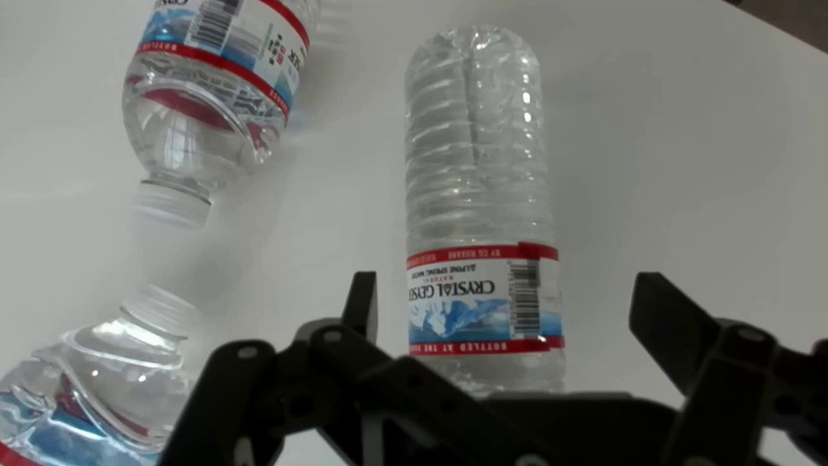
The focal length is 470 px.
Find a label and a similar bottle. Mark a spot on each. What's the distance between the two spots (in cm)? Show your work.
Label: pixel (484, 301), depth ≈ 17.8 cm
Similar bottle: pixel (93, 397), depth ≈ 16.1 cm
Difference in the image plane ≈ 13.8 cm
Depth difference = 17.8 - 16.1 = 1.7 cm
Distance = √(difference in the image plane² + depth difference²) = √(13.8² + 1.7²) = 13.9 cm
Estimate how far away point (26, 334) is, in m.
0.216
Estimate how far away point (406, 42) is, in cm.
26.6
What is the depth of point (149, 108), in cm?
19.0
